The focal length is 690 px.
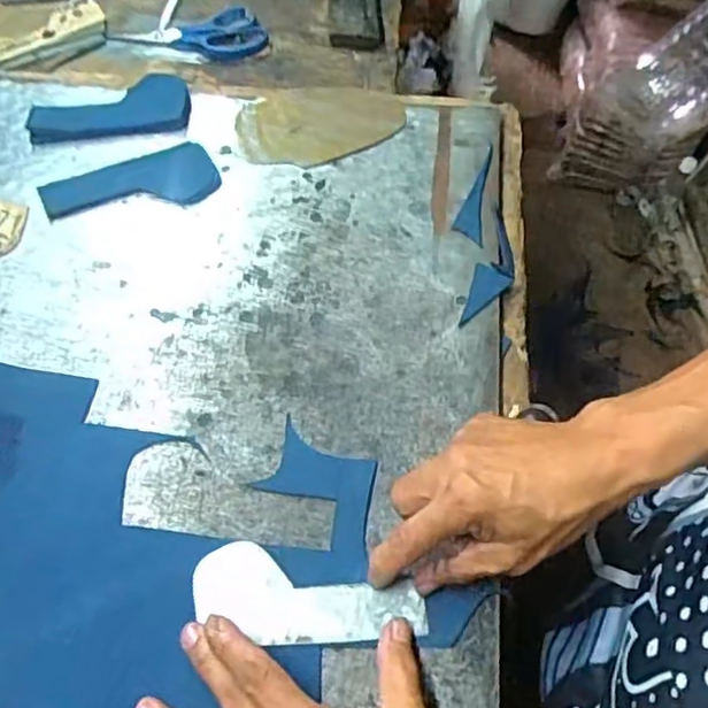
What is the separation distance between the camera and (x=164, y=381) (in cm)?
47.7

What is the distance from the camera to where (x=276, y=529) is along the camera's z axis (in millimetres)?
427

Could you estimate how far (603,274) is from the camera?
1.714m

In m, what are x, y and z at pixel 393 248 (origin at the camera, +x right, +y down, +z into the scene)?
(0.031, -0.082, 0.538)

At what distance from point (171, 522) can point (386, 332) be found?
0.197m

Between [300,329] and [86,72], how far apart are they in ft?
1.237

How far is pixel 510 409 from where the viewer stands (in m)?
0.477

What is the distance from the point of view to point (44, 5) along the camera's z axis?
2.333 feet

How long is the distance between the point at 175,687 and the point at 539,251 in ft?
4.965

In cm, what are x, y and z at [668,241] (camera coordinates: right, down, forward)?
(78.9, -28.1, 172.1)

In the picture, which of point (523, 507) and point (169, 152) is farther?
point (169, 152)

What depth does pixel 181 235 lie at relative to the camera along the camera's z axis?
545mm

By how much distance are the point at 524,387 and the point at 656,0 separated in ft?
5.581

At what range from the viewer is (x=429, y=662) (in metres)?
0.392

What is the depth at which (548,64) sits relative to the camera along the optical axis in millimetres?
2127

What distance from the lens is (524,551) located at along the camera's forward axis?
36.5 cm

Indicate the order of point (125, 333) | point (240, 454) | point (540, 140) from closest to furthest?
point (240, 454)
point (125, 333)
point (540, 140)

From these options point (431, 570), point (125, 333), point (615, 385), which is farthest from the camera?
point (615, 385)

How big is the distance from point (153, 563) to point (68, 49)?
530mm

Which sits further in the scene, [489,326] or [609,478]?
[489,326]

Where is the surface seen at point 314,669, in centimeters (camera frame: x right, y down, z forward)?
(-2.2, 17.9, 38.8)

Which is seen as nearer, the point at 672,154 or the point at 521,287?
the point at 521,287

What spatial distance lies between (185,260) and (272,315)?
8.6 centimetres
